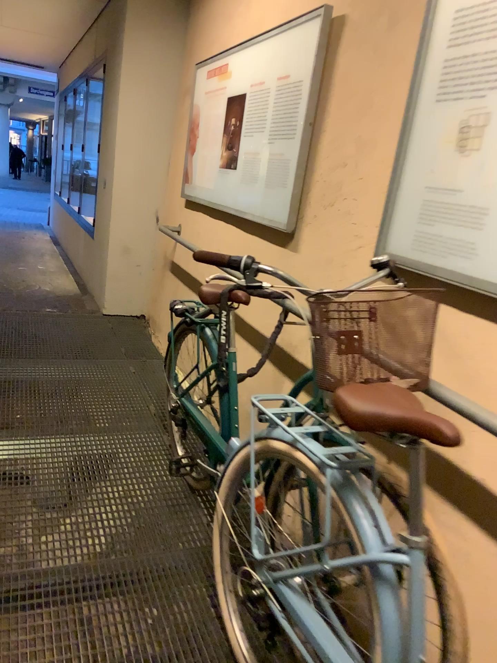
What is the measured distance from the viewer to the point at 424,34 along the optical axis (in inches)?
63.5

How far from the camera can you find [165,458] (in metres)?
2.55

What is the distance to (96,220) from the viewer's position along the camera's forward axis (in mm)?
4848

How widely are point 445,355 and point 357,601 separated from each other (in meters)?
0.88

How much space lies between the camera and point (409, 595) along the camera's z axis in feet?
3.30

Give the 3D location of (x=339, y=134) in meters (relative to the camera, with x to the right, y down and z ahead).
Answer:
(0.35, -0.73, 2.11)

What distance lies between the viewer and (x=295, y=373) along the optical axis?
231cm

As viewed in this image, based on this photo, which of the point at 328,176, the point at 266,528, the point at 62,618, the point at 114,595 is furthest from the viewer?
the point at 328,176

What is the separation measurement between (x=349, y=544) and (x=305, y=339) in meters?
1.14

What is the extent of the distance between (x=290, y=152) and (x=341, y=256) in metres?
0.64

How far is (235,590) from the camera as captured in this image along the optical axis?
1.39m

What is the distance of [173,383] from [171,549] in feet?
2.13

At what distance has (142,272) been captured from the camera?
4699 millimetres

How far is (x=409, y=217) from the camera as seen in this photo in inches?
64.8

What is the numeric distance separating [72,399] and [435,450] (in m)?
2.18

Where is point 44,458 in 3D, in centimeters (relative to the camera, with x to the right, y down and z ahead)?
(-89, 58, 239)

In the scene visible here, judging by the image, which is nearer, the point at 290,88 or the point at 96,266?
the point at 290,88

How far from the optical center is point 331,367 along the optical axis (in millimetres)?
1249

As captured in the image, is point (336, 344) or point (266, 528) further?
point (266, 528)

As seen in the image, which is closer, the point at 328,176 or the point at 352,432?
the point at 352,432

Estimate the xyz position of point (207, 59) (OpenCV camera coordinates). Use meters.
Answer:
(-0.27, -1.78, 3.70)

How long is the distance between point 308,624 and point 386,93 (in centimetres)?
160

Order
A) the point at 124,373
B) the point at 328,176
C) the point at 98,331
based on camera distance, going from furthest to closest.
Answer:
the point at 98,331 > the point at 124,373 > the point at 328,176
